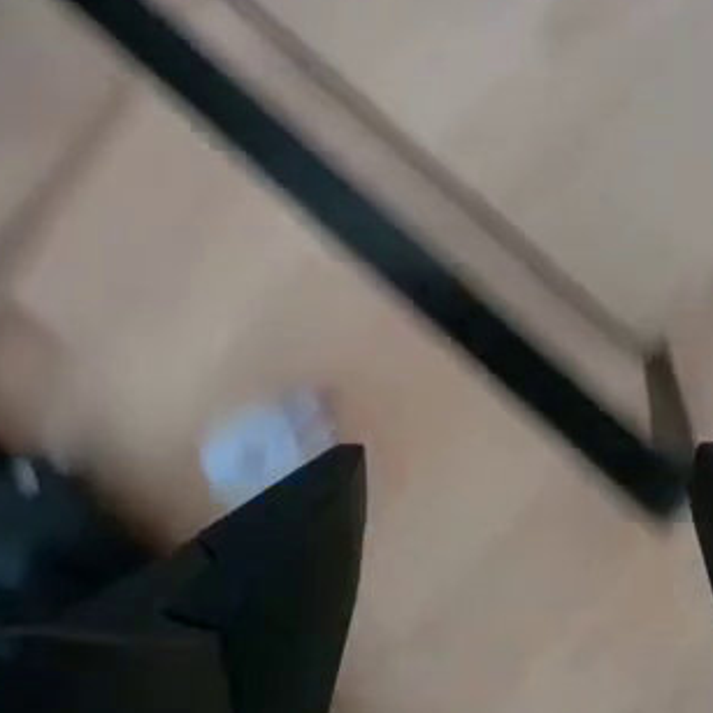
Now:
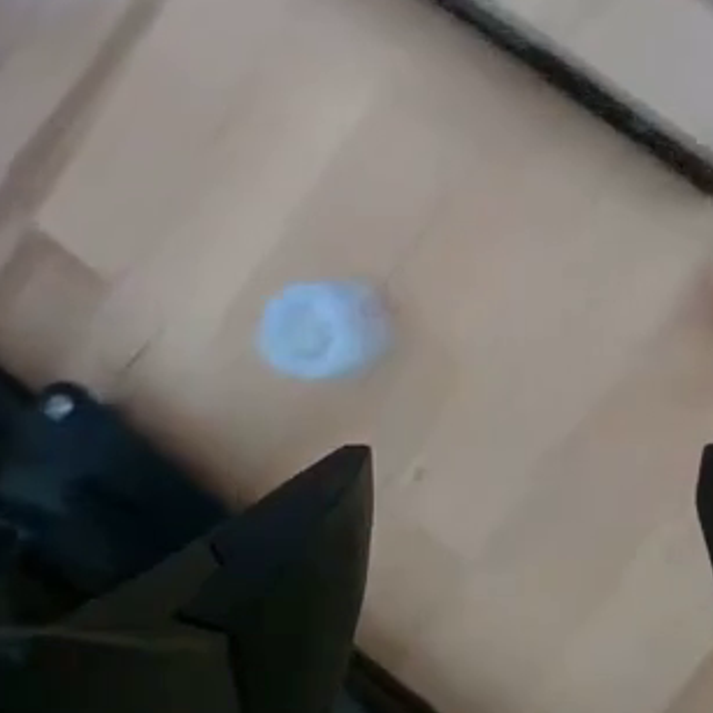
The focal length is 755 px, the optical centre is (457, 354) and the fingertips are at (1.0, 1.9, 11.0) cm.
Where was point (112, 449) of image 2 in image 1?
[70, 517]
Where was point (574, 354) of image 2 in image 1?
[508, 467]
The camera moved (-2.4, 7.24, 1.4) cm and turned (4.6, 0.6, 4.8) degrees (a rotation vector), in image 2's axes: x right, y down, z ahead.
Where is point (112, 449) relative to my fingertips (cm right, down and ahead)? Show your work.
Match in image 1: (70, 517)
Lens distortion: small
Corrected for the turn = (70, 517) rotated by (-4.6, -0.6, -4.8) degrees = (69, 616)
Disparity in y = 616 - 449 = 167 px
Pixels from centre = 616 - 354 = 262 px
Depth = (focal length * move down - pixels from centre * move ahead) / disparity = (755 * 7.24 - 262 * 1.4) / 167 = (5466.2 - 366.8) / 167 = 5099.4 / 167 = 30.5 cm
Right of the camera = (x - centre x) * depth / focal length = (112 - 457) * 30.5 / 755 = -13.9 cm
Down from the camera = (y - centre y) * depth / focal length = (449 - 354) * 30.5 / 755 = 3.8 cm
From the fingertips = (right, down, depth) - fingertips = (-13.9, 3.8, 30.5) - (1.0, 1.9, 11.0) = (-14.9, 1.9, 19.5) cm
Would closing now pinch that exact spot? no
